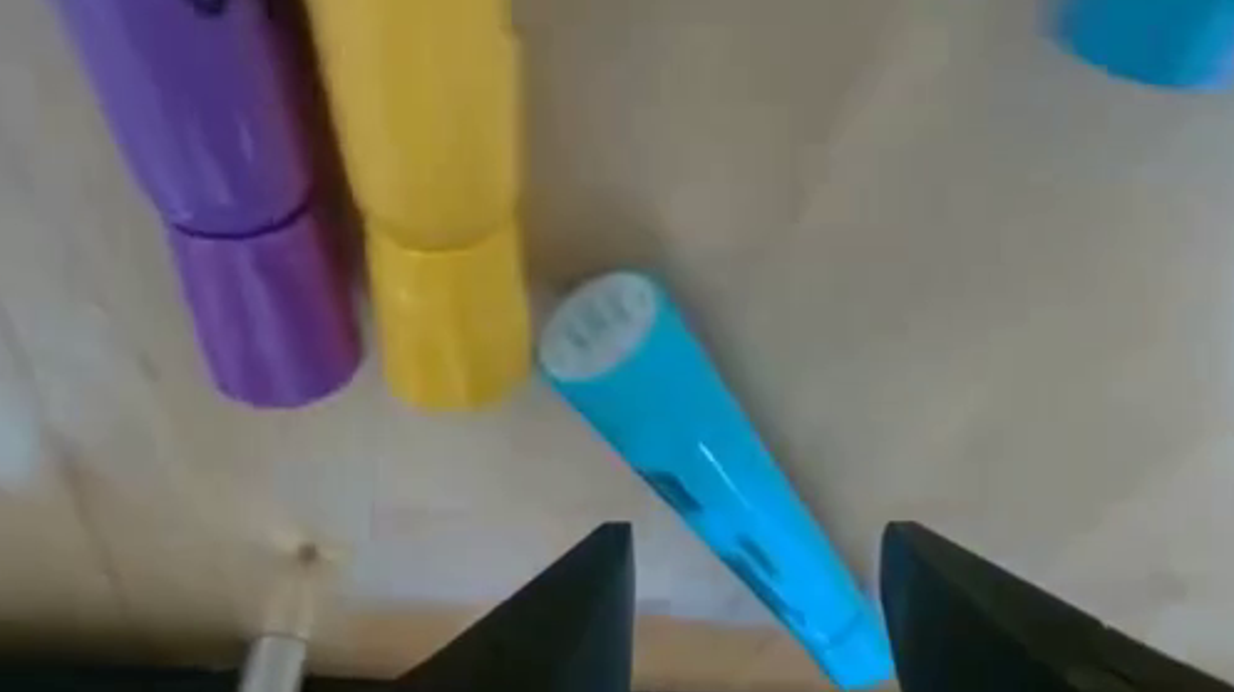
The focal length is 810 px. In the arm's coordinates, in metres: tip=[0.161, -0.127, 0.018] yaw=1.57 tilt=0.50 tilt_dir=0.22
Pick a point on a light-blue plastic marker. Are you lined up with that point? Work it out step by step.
Light-blue plastic marker: at (708, 472)
Spot straight below the gripper: (735, 510)
Offset right in the image ≈ -0.005 m
Offset up in the image ≈ 0.009 m
Image right, in the arm's axes = (cos(yaw), sin(yaw)) = (cos(1.57), sin(1.57)) = (0.001, 1.000)
Image up, in the arm's axes = (-sin(yaw), cos(yaw)) = (-1.000, 0.001)
Move = offset right × image right + offset up × image up = -0.005 × (0.001, 1.000) + 0.009 × (-1.000, 0.001) = (-0.009, -0.005) m
New position = tip + move = (0.161, -0.127) + (-0.009, -0.005) = (0.152, -0.132) m
Length of the move = √((-0.009)² + (-0.005)²) = 0.010 m
Lined up (within 0.02 m)? 0.010 < 0.02, so yes
